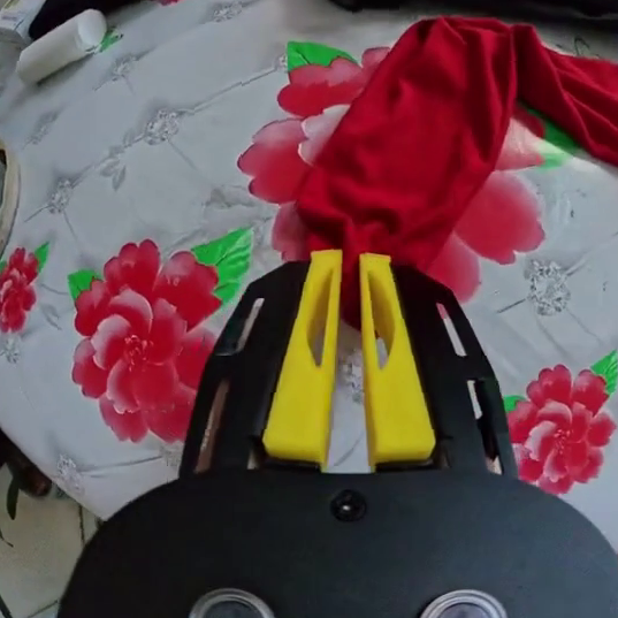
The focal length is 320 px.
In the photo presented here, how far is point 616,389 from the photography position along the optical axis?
0.460 ft

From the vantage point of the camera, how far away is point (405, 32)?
0.578 feet

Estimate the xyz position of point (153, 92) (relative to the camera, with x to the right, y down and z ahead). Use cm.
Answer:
(-14.3, -17.7, 22.3)

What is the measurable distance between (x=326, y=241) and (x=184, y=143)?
133mm

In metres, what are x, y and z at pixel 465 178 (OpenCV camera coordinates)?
(0.092, -0.075, 0.164)

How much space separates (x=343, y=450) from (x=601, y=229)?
0.692ft

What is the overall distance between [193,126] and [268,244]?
11.7cm

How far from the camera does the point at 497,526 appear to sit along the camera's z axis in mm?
44

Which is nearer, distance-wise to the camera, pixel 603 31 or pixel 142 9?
pixel 603 31

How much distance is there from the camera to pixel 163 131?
215 mm

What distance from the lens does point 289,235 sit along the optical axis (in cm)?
18.7

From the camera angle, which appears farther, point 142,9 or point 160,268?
point 142,9

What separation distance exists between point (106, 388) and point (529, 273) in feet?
0.911

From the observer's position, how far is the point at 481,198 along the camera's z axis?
16.6cm

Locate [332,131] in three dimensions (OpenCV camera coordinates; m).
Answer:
(0.013, -0.114, 0.187)

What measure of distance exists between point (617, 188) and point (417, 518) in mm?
248

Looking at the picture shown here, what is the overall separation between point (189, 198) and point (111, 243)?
71 mm

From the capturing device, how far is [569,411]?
5.75 inches

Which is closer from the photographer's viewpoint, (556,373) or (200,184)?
(556,373)

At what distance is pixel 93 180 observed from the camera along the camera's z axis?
0.738ft

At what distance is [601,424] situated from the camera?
0.140m
